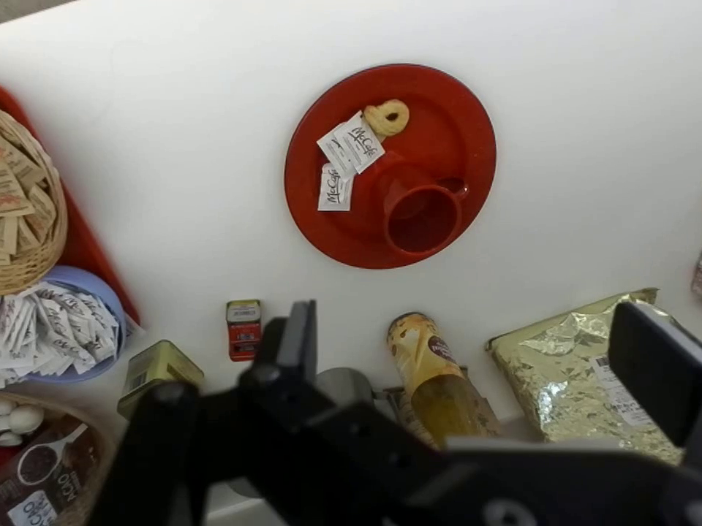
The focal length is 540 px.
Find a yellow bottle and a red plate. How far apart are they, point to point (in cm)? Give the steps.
Yellow bottle: pixel (428, 357), depth ≈ 72.0 cm
Red plate: pixel (322, 234), depth ≈ 68.6 cm
Gap across the image ≈ 21.5 cm
Depth gap = 72.0 - 68.6 = 3.4 cm
Total distance = sqrt(gap across the image^2 + depth gap^2) = sqrt(21.5^2 + 3.4^2) = 21.8 cm
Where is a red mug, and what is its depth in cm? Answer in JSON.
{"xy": [422, 218], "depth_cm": 65.8}
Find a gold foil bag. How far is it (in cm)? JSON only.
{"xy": [549, 357], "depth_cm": 80.0}
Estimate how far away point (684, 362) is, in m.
0.126
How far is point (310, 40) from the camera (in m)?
0.573
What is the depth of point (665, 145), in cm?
70.7
